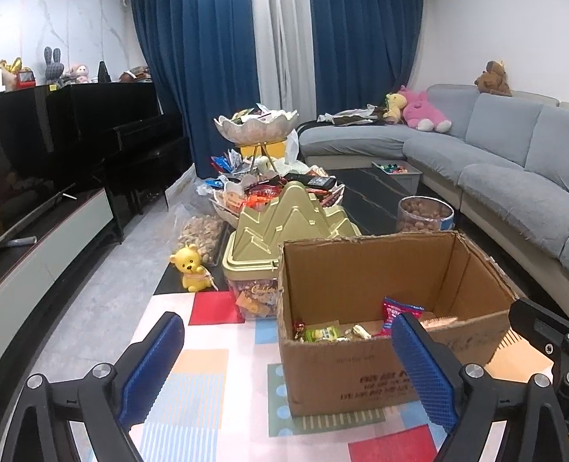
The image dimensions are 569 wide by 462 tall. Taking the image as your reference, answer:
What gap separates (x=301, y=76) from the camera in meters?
2.330

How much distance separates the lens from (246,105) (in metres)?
2.373

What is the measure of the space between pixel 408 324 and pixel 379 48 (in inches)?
115.94

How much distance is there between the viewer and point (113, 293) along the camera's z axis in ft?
3.680

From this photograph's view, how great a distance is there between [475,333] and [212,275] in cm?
45.5

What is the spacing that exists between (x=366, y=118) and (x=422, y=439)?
2193mm

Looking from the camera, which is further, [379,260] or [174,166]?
[174,166]

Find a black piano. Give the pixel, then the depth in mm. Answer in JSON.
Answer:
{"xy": [122, 137], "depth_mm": 1353}

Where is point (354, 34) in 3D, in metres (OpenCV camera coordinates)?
(0.686, -1.954, 2.129)

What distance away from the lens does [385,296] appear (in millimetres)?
348

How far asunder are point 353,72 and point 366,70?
13.9 centimetres

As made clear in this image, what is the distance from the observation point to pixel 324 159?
6.275 ft

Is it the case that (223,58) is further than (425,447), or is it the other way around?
(223,58)

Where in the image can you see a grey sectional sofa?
(525, 168)

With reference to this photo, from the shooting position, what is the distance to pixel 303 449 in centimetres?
22.3

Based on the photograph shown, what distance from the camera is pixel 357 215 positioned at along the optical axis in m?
0.702

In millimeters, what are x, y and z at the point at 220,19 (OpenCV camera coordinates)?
(-602, -2000, 1948)

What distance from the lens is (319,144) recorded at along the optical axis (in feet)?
6.123

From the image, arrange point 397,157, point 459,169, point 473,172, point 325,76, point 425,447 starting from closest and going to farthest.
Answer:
point 425,447 → point 473,172 → point 459,169 → point 397,157 → point 325,76
